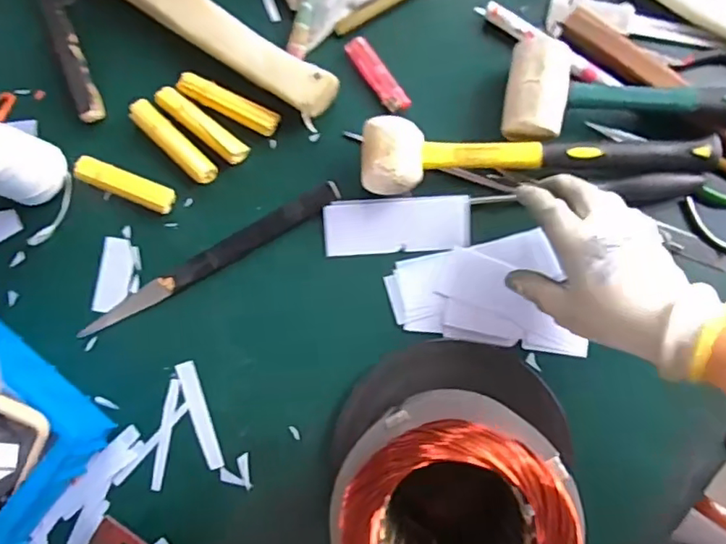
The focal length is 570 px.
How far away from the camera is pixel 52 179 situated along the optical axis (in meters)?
0.554

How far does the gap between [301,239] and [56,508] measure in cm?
33.2

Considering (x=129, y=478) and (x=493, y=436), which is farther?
(x=129, y=478)

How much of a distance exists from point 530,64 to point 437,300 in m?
0.209

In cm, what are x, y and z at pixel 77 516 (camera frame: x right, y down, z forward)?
(-26.1, 22.4, 52.1)

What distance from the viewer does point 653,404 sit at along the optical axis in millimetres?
479

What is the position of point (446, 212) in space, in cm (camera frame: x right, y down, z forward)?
(7.4, -5.2, 49.9)

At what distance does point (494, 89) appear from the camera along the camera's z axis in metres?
0.533

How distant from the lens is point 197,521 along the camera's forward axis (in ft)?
1.656

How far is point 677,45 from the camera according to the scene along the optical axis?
1.625 feet

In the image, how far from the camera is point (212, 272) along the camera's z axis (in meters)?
0.521

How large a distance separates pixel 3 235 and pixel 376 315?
1.247ft

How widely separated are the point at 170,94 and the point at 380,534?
429 mm

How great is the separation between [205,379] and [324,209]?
0.189m

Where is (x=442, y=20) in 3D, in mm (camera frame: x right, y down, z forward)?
(74, -233, 536)

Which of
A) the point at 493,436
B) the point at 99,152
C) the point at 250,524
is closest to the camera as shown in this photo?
the point at 493,436

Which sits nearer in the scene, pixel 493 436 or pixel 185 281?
pixel 493 436

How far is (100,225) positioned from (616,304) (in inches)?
18.04

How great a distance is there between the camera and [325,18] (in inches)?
21.33

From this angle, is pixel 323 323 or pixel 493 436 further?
pixel 323 323

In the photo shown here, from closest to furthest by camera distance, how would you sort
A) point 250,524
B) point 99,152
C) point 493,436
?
point 493,436 < point 250,524 < point 99,152

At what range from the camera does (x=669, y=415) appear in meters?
0.471

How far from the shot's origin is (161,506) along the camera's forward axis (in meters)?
0.514
